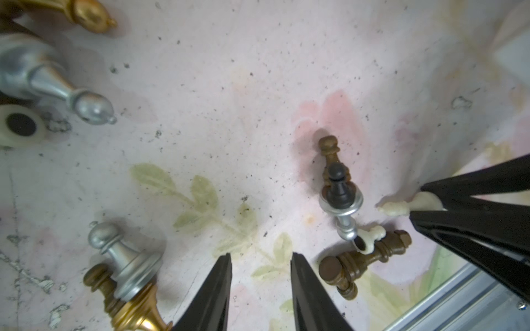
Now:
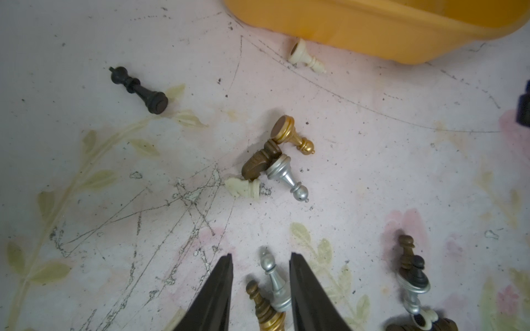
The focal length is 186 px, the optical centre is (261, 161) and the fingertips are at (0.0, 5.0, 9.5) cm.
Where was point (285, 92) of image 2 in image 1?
out of view
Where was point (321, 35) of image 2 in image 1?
out of view
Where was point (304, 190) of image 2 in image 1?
[96, 101]
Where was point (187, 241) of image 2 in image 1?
out of view
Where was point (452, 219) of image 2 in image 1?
[402, 93]
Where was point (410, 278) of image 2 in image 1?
[330, 198]
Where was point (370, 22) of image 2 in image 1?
out of view
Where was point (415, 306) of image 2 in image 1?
[348, 231]
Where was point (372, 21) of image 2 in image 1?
out of view
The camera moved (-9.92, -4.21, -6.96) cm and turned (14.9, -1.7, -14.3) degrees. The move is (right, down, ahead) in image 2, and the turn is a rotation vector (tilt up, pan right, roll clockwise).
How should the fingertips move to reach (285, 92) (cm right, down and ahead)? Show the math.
Match in image 1: out of view, so can't triangulate
Depth ≈ 17.3 cm
Right of the camera ≈ 2.3 cm
Down from the camera ≈ -6.0 cm
Offset = (right, down, depth) - fingertips = (2.3, -6.0, 17.3) - (0.0, 5.0, 9.5) = (2.3, -11.0, 7.8) cm
Between the fingers? no
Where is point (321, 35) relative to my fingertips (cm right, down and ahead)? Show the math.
Match in image 1: out of view, so can't triangulate
Depth ≈ 15.8 cm
Right of the camera ≈ 5.1 cm
Down from the camera ≈ -10.1 cm
Offset = (right, down, depth) - fingertips = (5.1, -10.1, 15.8) - (0.0, 5.0, 9.5) = (5.1, -15.1, 6.3) cm
Between the fingers? no
